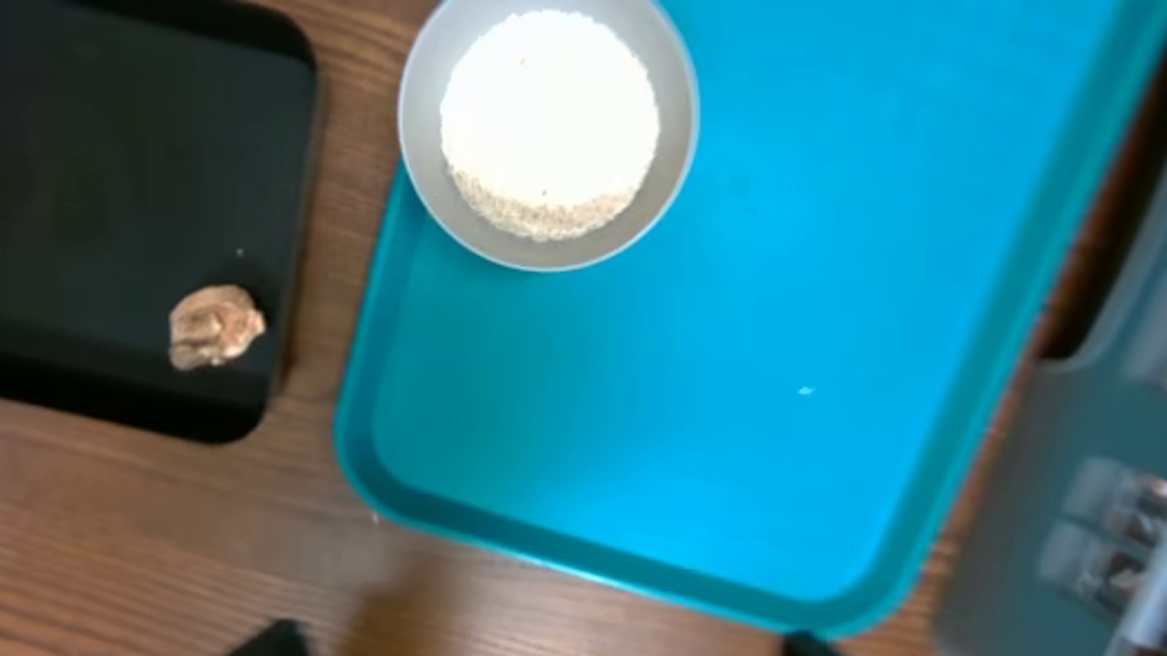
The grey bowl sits 29.9cm from the camera.
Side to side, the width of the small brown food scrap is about 4.3cm.
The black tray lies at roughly 33.3cm from the camera.
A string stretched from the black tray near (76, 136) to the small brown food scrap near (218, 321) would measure 10.8cm.
